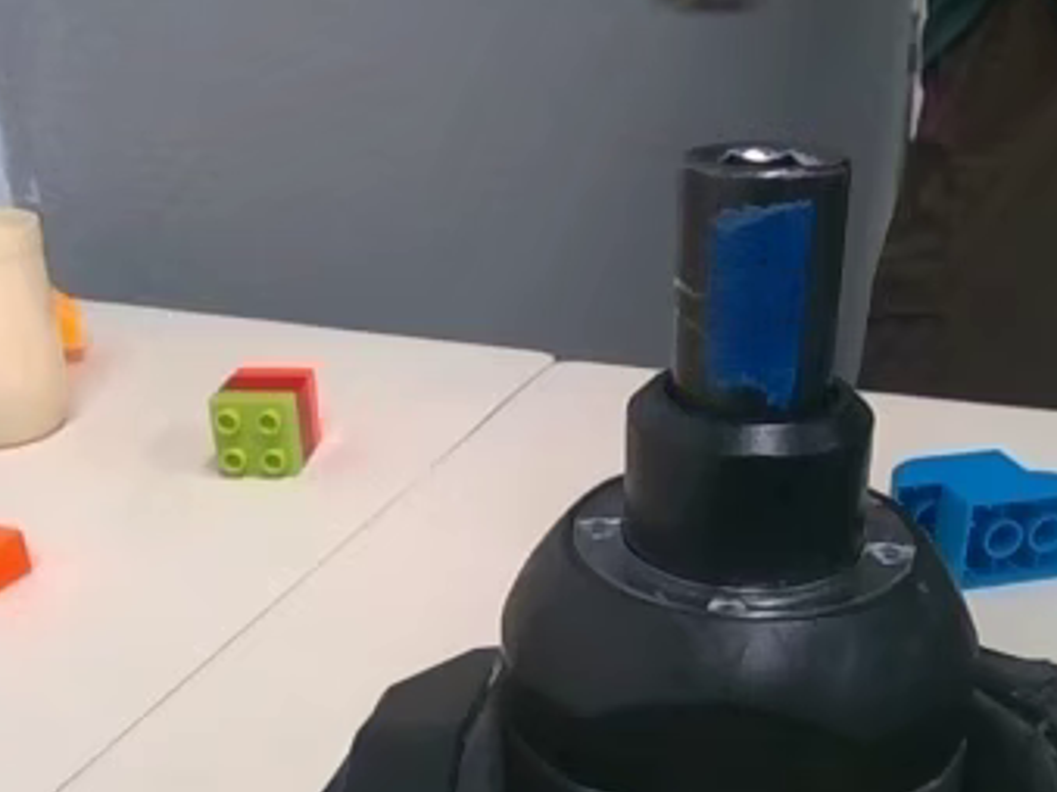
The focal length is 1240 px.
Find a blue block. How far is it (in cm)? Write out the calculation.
Position in the image: (1008, 522)
Opposite edges: (997, 453), (997, 584)
Apparent span = 584 - 453 = 131 px
Actual span ≈ 4.4 cm
Depth = focal length · actual span / apparent span = 1240 · 4.4 / 131 = 41.6 cm
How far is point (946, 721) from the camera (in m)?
0.081
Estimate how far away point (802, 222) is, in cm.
7.5
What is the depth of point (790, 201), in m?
0.074
